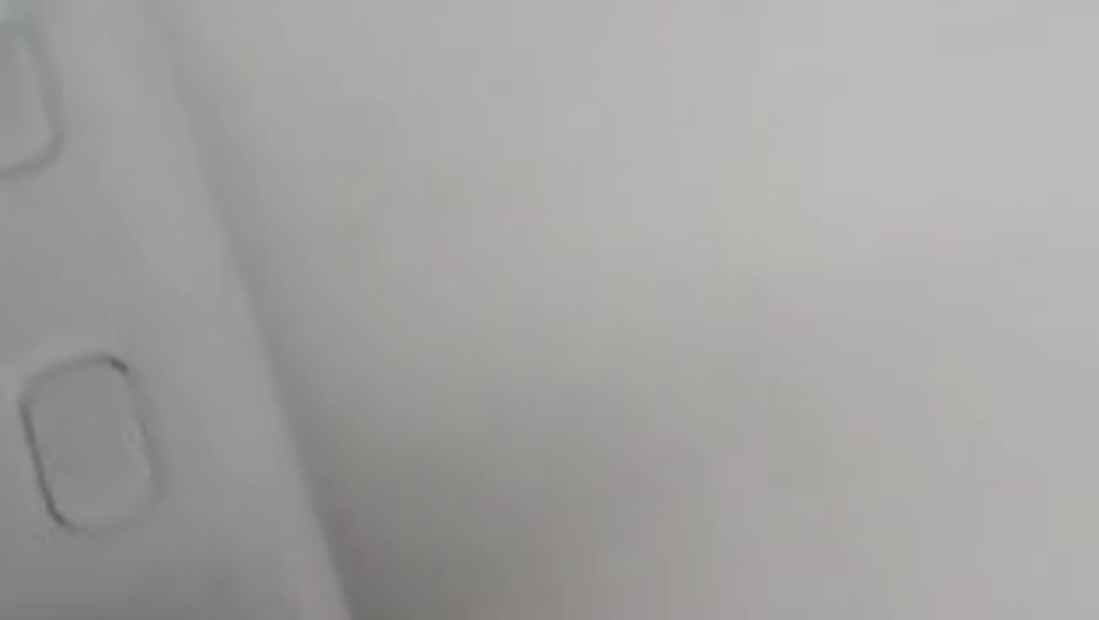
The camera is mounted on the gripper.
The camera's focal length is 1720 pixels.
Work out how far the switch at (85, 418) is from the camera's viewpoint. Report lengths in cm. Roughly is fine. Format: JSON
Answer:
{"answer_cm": 18}
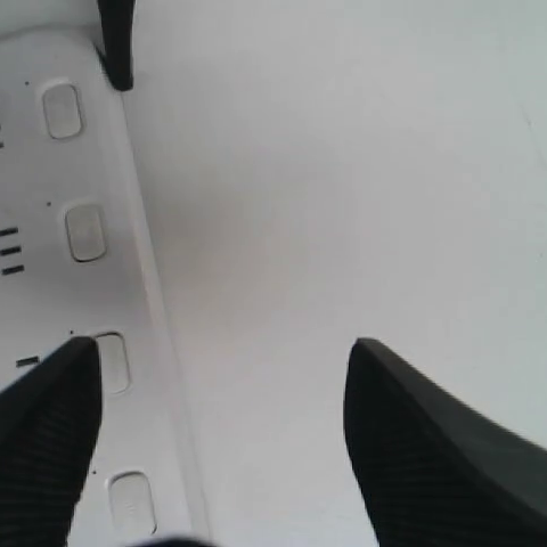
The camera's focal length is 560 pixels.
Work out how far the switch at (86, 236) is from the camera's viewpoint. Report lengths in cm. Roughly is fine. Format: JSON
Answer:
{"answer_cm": 18}
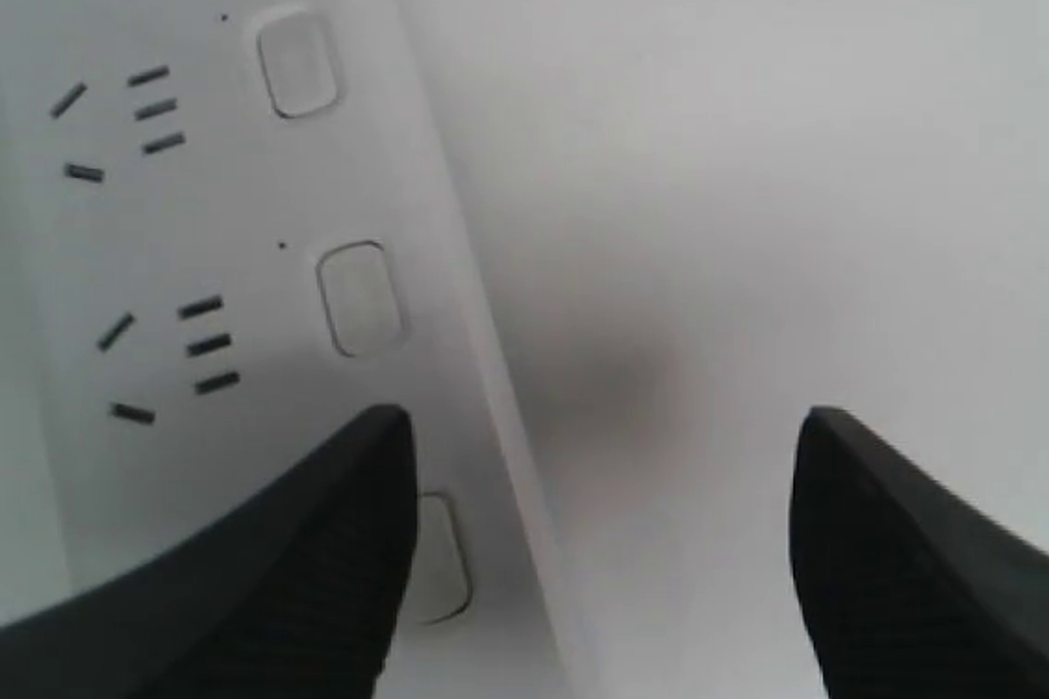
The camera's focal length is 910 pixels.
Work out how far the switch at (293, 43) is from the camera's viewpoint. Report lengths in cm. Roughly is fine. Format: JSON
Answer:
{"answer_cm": 16}
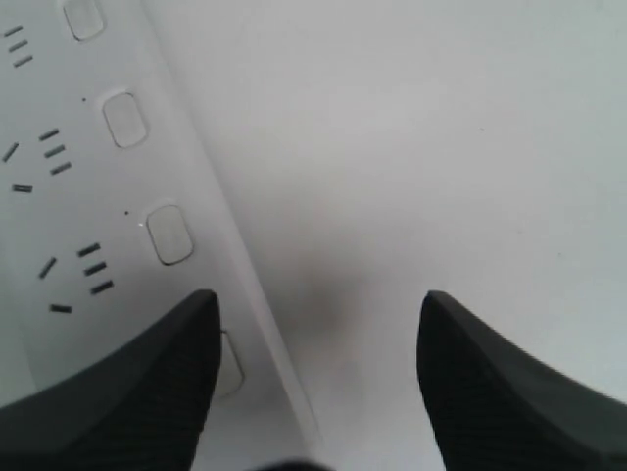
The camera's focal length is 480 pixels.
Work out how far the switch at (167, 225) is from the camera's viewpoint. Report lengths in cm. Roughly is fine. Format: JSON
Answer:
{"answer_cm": 15}
